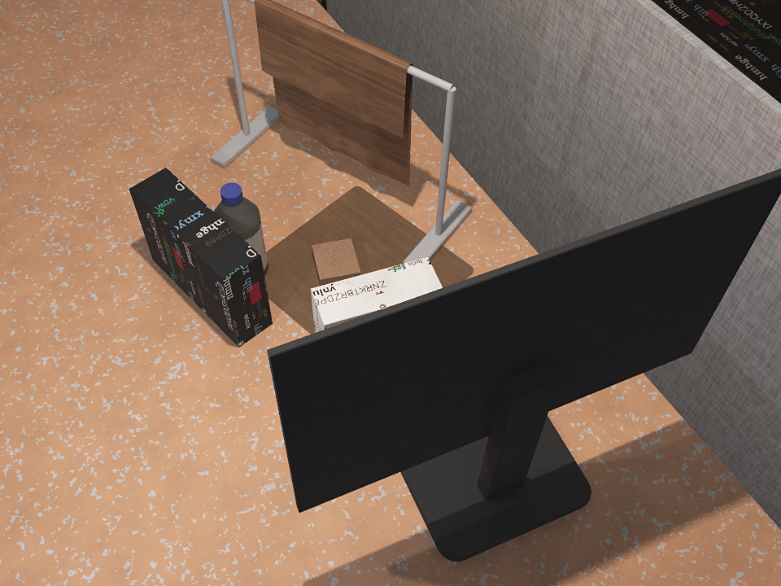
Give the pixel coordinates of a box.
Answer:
(335, 261)

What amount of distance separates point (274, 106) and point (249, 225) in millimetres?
418

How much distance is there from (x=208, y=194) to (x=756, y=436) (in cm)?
102.8

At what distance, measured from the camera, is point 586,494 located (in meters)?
1.108

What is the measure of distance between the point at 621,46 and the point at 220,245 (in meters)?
0.725

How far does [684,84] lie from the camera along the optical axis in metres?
1.283

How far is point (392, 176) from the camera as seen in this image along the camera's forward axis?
135.6cm

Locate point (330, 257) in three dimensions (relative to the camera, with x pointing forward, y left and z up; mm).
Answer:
(1312, 92, 55)

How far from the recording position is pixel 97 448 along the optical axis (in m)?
1.148

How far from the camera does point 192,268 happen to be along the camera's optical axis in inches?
46.91

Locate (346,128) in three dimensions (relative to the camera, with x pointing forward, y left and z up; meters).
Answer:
(1.338, 0.070, 0.259)

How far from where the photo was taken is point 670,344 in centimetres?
102.3

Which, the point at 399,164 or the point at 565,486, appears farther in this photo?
the point at 399,164

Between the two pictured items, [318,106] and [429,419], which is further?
[318,106]

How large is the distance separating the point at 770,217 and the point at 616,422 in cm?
38.0

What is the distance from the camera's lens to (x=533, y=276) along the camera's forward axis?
0.759 meters

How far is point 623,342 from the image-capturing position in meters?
0.958

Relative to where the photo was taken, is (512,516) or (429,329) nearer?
(429,329)
